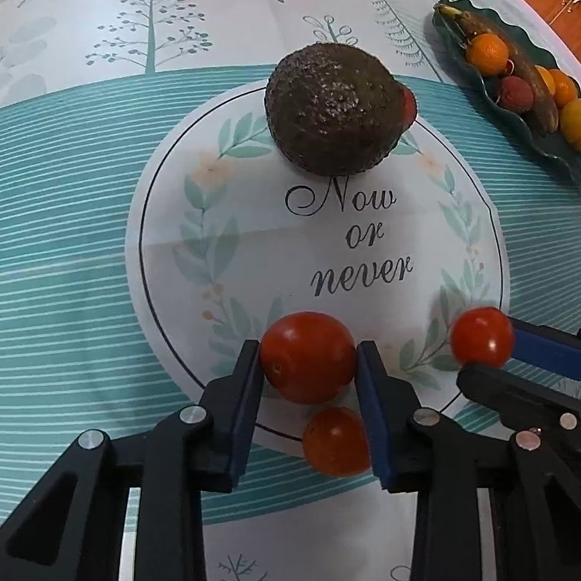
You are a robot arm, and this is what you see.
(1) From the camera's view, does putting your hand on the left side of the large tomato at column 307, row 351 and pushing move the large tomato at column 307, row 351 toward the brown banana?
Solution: yes
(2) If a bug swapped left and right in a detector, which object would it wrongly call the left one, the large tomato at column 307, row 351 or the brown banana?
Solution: the brown banana
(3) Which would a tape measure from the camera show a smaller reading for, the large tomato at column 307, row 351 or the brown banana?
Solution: the large tomato
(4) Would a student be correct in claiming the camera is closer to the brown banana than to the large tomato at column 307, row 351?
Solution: no
